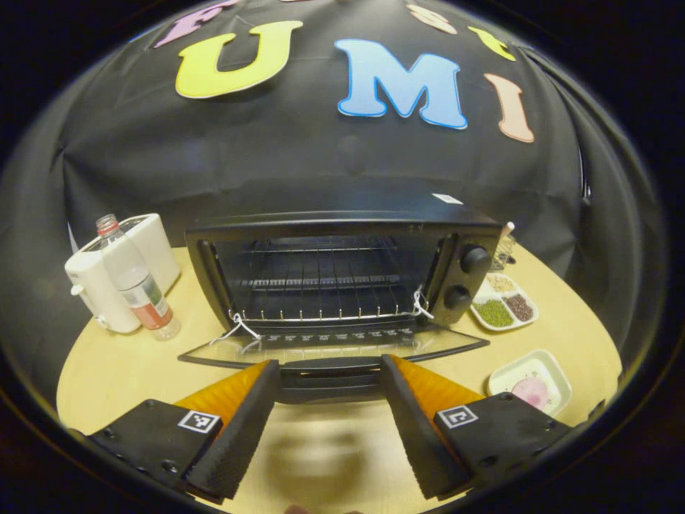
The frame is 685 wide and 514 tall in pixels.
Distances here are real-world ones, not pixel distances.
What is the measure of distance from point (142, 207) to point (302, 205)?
0.564 m

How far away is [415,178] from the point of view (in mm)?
535

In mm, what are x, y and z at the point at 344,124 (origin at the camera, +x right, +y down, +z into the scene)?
(13, -348, 447)

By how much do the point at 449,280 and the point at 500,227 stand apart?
0.097 m

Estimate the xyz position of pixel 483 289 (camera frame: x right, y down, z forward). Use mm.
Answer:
(276, 69, 379)

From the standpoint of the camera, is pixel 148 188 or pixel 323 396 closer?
pixel 323 396

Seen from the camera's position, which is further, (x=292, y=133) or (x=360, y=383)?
(x=292, y=133)

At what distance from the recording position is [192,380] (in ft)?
0.713

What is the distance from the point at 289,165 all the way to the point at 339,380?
19.51 inches

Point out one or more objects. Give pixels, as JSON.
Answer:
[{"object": "white appliance", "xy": [97, 284]}]

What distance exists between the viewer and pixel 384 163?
51.1 centimetres

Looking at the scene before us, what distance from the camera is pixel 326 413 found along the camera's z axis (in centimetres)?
20.1

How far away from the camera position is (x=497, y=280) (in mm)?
401

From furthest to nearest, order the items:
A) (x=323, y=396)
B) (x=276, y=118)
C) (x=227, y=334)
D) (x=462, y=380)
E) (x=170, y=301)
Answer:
(x=276, y=118) → (x=170, y=301) → (x=227, y=334) → (x=462, y=380) → (x=323, y=396)

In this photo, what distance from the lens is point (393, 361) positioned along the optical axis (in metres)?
0.137

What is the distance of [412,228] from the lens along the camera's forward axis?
203 mm

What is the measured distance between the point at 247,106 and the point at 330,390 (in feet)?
1.940

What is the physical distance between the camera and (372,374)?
14.7cm
